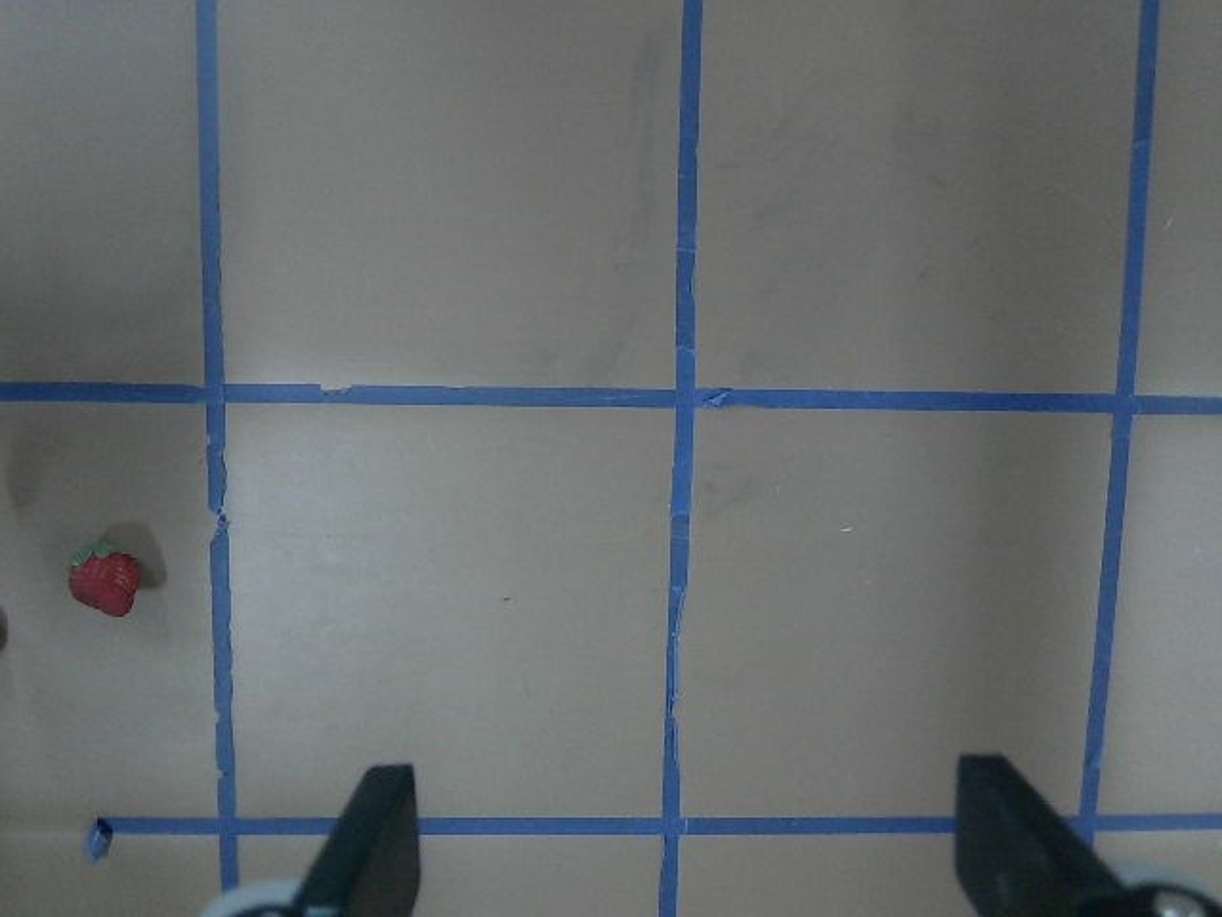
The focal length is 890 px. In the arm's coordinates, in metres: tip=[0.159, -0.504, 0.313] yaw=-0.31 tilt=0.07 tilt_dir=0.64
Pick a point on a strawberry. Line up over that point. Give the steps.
Strawberry: pixel (104, 581)
Going straight down, the gripper lands at: (620, 541)
Gap right in the image ≈ -0.255 m
Gap up in the image ≈ -0.009 m
Image right, in the arm's axes = (cos(yaw), sin(yaw)) = (cos(-0.31), sin(-0.31)) = (0.952, -0.305)
Image up, in the arm's axes = (-sin(yaw), cos(yaw)) = (0.305, 0.952)
Move = gap right × image right + gap up × image up = -0.255 × (0.952, -0.305) + (-0.009) × (0.305, 0.952) = (-0.246, 0.069) m
Goal = tip + move = (0.159, -0.504) + (-0.246, 0.069) = (-0.087, -0.435) m
Length of the move = √((-0.246)² + 0.069²) = 0.255 m
Lined up already (within 0.02 m)? 0.255 ≥ 0.02, so no
